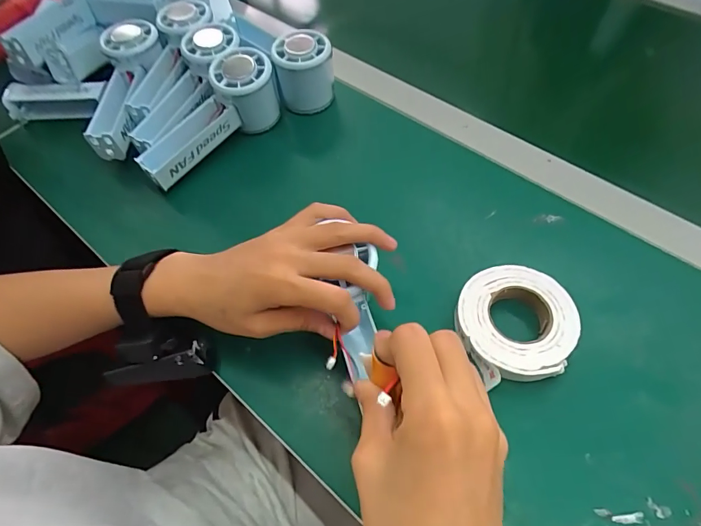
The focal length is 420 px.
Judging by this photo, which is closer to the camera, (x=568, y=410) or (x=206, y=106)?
(x=568, y=410)

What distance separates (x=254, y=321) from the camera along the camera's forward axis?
25.9 cm

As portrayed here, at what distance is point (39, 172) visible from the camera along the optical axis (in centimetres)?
41.4

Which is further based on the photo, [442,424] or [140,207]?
[140,207]

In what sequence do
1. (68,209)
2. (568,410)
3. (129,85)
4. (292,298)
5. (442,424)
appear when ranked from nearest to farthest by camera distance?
(442,424) → (292,298) → (568,410) → (68,209) → (129,85)

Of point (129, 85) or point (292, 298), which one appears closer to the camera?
point (292, 298)

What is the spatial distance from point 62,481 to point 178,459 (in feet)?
0.491

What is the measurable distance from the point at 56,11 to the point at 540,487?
625mm

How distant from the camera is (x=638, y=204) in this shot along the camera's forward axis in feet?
1.186

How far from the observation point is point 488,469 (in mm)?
163

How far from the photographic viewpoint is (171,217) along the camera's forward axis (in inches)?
15.38

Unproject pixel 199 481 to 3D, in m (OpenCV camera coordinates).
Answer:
(-0.137, 0.198, 0.379)

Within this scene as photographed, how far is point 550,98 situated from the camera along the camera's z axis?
958 millimetres

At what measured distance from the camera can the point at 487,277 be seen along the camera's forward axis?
30.9 cm

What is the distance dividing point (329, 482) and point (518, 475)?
11.7 cm

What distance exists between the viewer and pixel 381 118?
0.442 m

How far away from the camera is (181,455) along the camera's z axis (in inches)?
16.49

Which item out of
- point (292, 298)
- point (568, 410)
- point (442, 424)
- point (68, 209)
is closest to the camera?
point (442, 424)

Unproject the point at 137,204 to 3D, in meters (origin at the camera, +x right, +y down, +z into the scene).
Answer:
(-0.201, -0.055, 0.395)

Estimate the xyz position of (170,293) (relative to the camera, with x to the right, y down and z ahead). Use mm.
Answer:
(-117, 20, 272)

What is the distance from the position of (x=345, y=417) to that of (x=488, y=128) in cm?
30.4

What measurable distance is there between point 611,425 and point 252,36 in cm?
48.8

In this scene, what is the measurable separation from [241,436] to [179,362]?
17.6 cm
